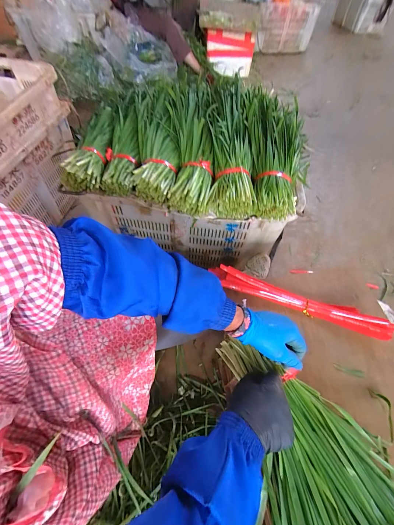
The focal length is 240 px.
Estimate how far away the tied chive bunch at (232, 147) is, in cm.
62.0
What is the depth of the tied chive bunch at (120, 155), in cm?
63.9
